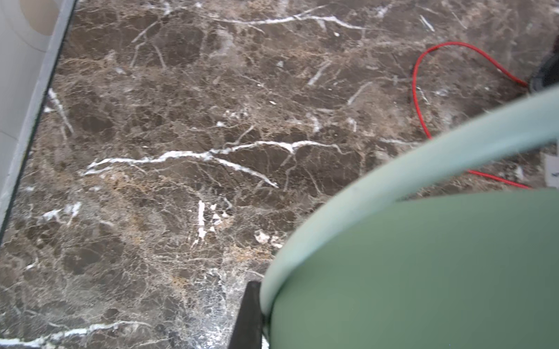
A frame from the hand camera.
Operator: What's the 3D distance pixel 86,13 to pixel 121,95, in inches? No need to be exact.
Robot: approx 5 in
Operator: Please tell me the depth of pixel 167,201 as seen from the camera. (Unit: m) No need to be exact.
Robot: Around 0.27 m.
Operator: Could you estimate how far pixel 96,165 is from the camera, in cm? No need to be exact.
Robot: It's roughly 27 cm from the lens.
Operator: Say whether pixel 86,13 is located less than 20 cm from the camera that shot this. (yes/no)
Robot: no
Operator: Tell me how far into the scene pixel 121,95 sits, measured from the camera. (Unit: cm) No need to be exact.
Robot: It's 28 cm away.
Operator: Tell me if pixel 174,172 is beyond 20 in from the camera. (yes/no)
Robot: no
